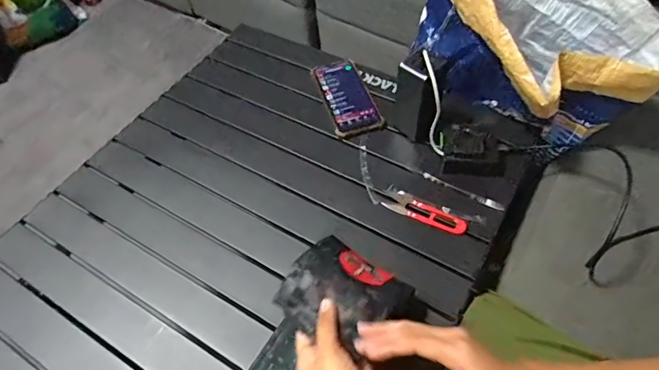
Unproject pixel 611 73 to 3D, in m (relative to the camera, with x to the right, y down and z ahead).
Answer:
(0.373, -0.147, 0.569)

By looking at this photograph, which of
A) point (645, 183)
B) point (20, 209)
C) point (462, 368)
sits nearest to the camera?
point (462, 368)

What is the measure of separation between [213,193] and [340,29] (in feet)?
2.439

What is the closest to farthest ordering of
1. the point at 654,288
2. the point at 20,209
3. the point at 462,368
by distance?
the point at 462,368
the point at 654,288
the point at 20,209

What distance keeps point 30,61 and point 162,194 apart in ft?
4.234

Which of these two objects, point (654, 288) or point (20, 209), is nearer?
point (654, 288)

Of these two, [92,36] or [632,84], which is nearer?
[632,84]

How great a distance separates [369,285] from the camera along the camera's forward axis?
46.0 cm

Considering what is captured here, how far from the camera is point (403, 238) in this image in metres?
0.582

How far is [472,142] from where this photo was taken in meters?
0.640

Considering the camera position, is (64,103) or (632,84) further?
(64,103)

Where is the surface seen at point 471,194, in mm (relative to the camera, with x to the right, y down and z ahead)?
(203, 13, 617)

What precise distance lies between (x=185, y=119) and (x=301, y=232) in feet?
0.995

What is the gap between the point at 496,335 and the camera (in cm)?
49.7

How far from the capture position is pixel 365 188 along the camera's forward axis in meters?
0.631

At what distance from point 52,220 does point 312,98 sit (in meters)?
0.436

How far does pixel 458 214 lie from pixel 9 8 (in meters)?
1.627

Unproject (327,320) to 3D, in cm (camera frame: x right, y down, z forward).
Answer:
(-0.2, 12.7, 40.6)

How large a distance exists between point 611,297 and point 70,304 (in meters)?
0.719

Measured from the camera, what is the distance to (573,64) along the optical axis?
0.577m

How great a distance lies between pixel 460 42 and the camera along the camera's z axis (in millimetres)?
672

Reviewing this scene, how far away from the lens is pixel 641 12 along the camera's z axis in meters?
0.587

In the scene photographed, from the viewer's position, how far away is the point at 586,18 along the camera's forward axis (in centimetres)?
65.7
